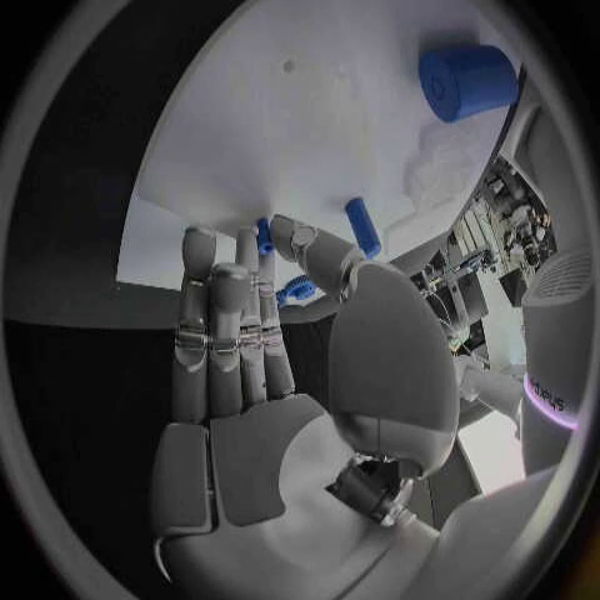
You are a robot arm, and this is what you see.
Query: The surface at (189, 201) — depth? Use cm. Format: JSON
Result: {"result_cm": 9}
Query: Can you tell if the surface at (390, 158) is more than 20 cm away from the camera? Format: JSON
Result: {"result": false}
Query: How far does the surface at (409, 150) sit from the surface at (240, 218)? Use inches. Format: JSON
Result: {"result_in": 5}
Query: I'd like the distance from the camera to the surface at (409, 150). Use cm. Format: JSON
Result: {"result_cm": 9}
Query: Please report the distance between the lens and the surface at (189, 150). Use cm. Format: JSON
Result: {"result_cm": 6}
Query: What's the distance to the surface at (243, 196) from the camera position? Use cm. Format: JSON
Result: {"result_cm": 10}
